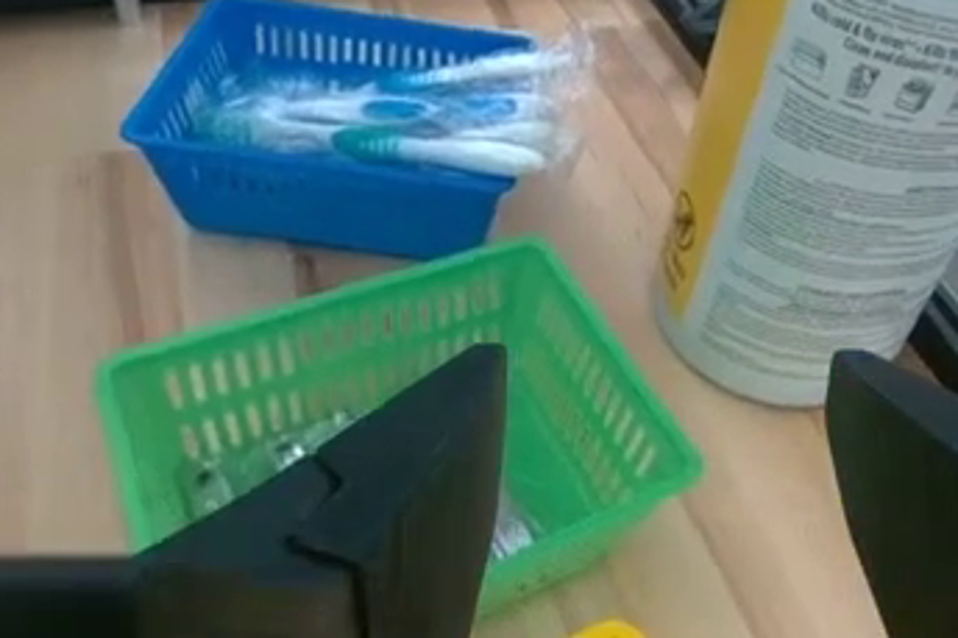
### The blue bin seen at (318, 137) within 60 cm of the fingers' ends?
Yes

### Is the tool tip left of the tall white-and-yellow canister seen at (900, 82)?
Yes

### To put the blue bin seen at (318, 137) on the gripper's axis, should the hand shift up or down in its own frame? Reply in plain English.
It's down in the gripper's frame.

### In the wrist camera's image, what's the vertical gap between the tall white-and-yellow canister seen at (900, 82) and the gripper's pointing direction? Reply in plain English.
Jog 0.3 cm up.

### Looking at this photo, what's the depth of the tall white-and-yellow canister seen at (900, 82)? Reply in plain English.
Roughly 25.8 cm.

